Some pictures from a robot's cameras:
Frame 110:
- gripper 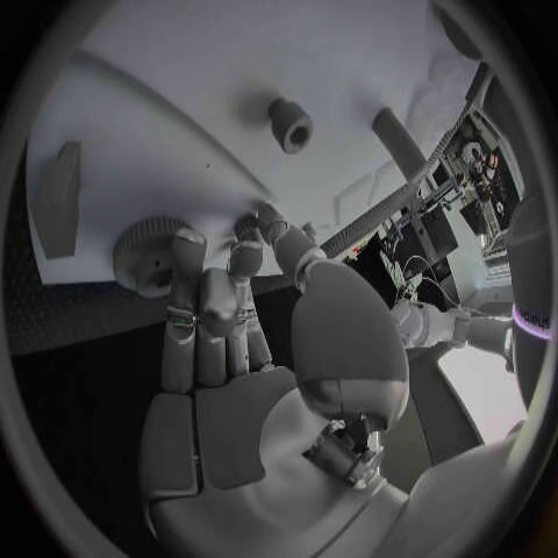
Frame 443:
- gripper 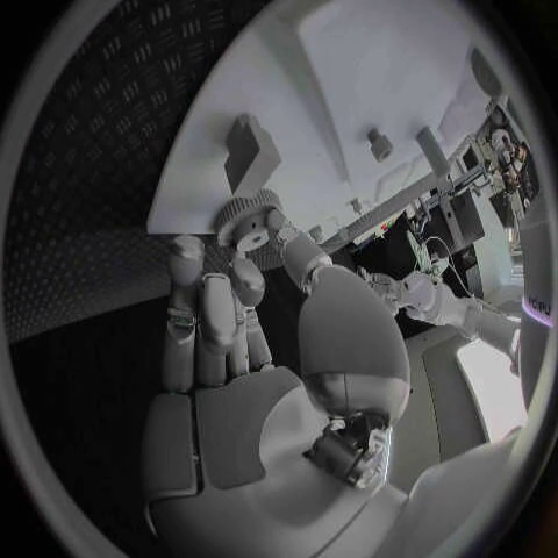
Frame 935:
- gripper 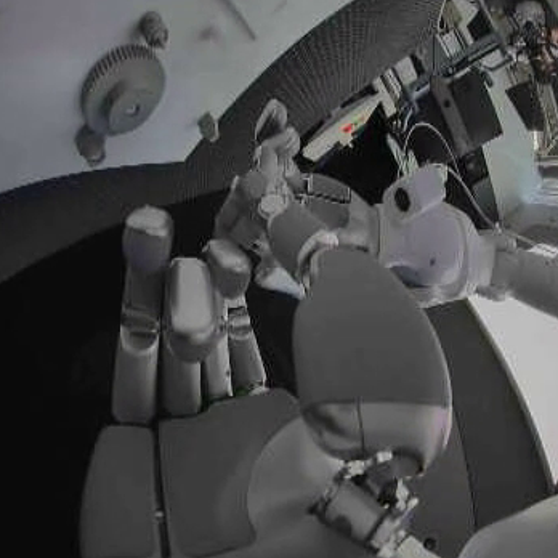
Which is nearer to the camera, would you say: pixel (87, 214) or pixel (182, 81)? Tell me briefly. The nearer one is pixel (182, 81).
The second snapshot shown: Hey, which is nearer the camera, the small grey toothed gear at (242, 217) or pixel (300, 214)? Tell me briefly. Looks like the small grey toothed gear at (242, 217).
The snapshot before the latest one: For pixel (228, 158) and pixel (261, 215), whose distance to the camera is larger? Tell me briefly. I think pixel (261, 215).
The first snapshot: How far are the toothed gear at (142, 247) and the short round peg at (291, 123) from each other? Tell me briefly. It's about 8.8 cm.
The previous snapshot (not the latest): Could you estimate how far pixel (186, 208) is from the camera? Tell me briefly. It's 9.0 cm away.
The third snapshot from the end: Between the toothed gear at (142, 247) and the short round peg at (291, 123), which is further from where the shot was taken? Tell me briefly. the toothed gear
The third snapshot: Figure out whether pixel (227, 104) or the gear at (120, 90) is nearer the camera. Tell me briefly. It's the gear at (120, 90).
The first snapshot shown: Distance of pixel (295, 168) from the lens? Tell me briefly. Close to 8.3 cm.
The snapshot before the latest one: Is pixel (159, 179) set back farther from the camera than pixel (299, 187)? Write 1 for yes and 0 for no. 0
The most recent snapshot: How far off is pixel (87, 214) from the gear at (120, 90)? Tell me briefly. Close to 16.7 cm.
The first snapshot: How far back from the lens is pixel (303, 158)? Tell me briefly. Depth: 7.8 cm.
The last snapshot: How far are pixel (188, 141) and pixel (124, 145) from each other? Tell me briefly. About 9.4 cm.
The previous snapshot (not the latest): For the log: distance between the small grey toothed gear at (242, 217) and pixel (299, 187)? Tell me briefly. They're about 5.6 cm apart.
